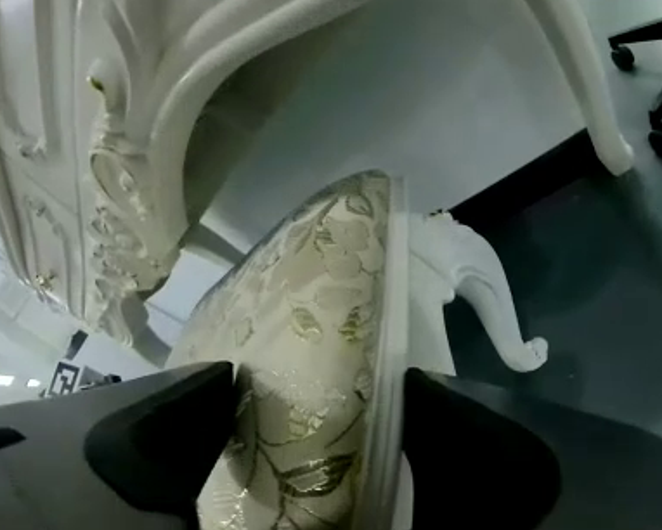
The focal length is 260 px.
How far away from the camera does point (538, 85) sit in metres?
0.347

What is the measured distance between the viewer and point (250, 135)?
0.393 metres

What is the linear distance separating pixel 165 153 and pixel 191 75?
0.050m

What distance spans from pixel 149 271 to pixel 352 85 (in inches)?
17.59

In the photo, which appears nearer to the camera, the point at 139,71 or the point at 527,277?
the point at 139,71

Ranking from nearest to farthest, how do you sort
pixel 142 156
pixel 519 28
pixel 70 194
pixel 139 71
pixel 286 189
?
pixel 139 71 < pixel 142 156 < pixel 70 194 < pixel 519 28 < pixel 286 189

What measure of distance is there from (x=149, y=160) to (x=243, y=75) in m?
0.317

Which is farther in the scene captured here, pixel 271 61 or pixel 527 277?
pixel 527 277

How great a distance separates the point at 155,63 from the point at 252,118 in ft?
1.100

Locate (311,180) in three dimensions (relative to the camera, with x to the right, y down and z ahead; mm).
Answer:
(-46, -197, 594)

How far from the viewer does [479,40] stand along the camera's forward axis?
12.61 inches

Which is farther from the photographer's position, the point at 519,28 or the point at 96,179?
the point at 519,28

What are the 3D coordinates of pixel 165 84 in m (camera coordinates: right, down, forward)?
(-0.069, -0.075, 0.082)

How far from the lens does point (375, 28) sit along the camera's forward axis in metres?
0.336

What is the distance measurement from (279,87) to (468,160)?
397mm

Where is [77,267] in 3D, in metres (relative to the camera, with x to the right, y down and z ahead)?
(-0.293, 0.010, 0.229)

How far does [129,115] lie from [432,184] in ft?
1.860

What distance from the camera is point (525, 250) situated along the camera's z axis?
480 millimetres

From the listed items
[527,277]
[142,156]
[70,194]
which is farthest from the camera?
[527,277]

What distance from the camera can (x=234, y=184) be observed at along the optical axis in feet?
2.075

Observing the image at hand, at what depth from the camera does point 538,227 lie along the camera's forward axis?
0.477 meters

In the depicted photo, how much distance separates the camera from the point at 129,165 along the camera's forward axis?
109mm

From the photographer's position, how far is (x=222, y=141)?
0.377 meters
